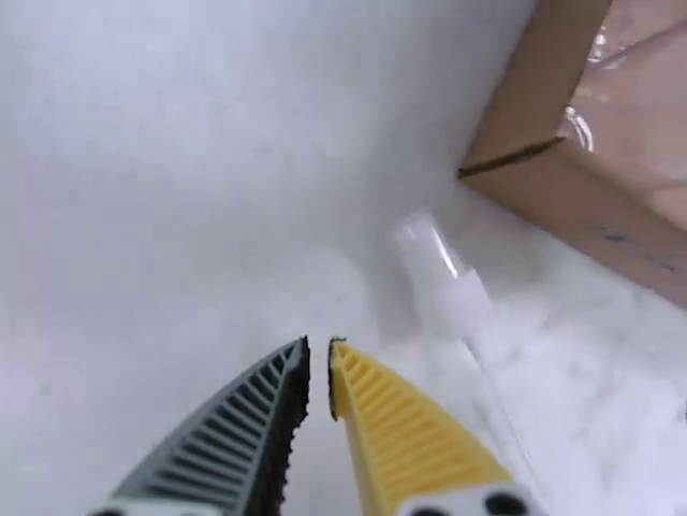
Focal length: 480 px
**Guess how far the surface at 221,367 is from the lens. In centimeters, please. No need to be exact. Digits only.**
16

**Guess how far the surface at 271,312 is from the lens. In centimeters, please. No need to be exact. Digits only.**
16

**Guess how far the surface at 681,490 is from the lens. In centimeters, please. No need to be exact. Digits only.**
21

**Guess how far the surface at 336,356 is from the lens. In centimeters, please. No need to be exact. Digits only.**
12

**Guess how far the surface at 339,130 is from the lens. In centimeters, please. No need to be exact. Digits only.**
17

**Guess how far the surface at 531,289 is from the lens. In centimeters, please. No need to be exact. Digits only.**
19

